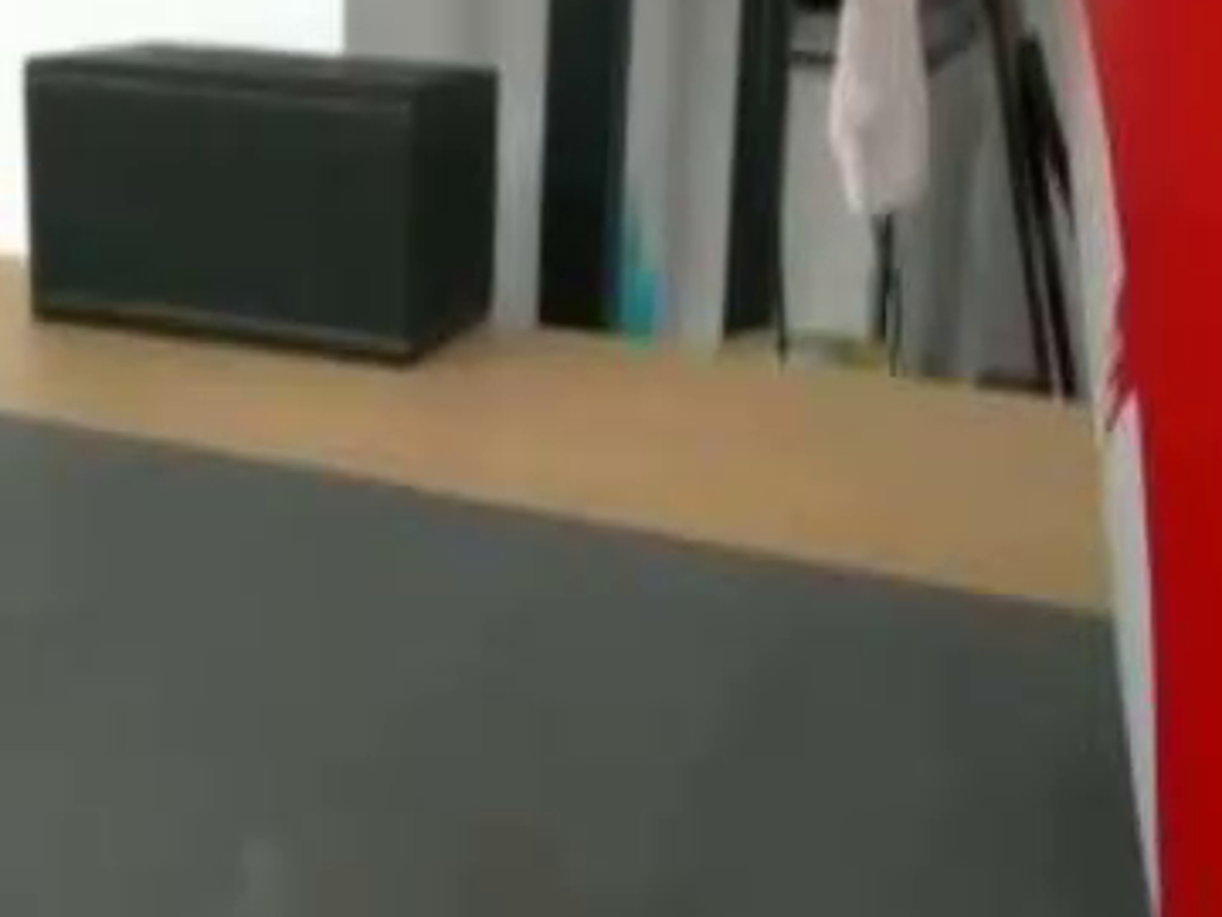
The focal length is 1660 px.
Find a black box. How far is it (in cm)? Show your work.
Location: (293, 202)
Endpoints: (30, 183), (493, 218)
Size in the image = √((493 − 30)² + (218 − 183)²) = 464 px
True size ≈ 22.4 cm
Distance from the camera = focal length × true size ÷ size in the image = 1660 × 22.4 ÷ 464 = 80.1 cm
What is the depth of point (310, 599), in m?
0.513
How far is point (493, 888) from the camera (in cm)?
37.5
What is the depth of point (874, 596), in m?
0.529
